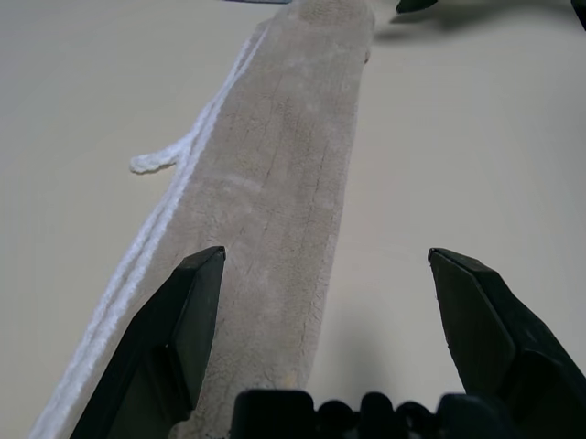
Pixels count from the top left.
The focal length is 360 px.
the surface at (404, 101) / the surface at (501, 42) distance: 13 centimeters
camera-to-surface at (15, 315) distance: 18 centimeters
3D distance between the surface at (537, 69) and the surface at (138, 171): 33 centimeters
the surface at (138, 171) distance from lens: 24 centimeters
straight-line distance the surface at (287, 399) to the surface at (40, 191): 24 centimeters
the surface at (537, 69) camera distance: 31 centimeters
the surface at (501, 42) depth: 33 centimeters
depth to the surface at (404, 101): 29 centimeters
